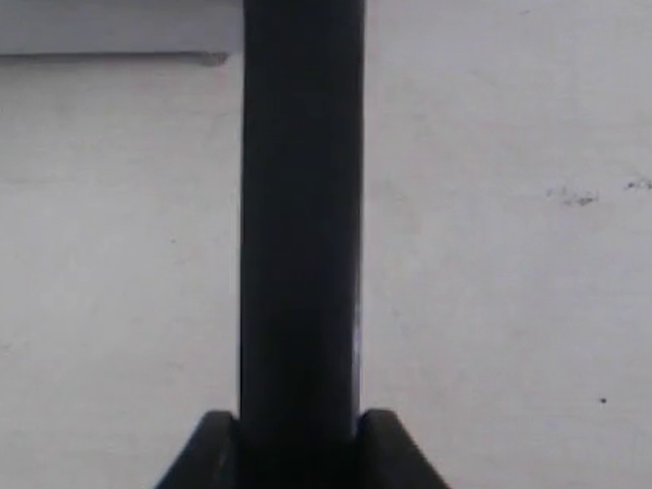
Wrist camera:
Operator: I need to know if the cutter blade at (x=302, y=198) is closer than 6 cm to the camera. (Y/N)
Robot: N
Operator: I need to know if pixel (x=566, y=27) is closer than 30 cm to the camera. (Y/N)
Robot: Y
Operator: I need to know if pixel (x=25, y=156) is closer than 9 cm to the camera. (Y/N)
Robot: N
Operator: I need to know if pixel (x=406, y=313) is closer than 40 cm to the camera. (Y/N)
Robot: Y
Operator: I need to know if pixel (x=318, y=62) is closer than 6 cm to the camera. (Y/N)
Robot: N
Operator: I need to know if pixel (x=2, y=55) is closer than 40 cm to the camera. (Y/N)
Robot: Y
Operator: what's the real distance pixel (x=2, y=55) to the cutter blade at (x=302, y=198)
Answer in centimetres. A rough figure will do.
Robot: Looks like 12 cm.
